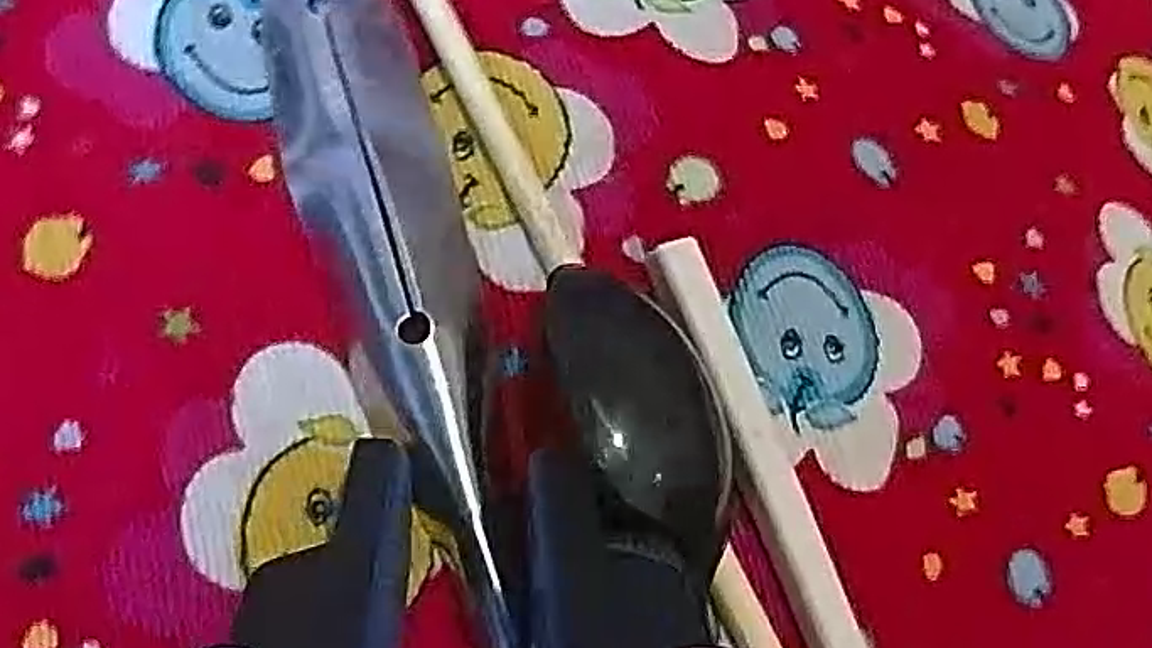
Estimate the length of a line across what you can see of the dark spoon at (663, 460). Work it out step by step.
Actual size ~ 4.4 cm
Edge pixels: (586, 267), (711, 579)
Size in the image = sqrt((711 - 586)**2 + (579 - 267)**2) = 336 px
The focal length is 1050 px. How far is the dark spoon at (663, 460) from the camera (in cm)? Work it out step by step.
Distance = focal length * actual size / size in the image = 1050 * 4.4 / 336 = 13.8 cm
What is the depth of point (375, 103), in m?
0.139
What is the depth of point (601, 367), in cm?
13.0
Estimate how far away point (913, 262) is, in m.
0.162
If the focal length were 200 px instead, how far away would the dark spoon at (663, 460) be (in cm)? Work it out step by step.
Distance = focal length * actual size / size in the image = 200 * 4.4 / 336 = 2.6 cm
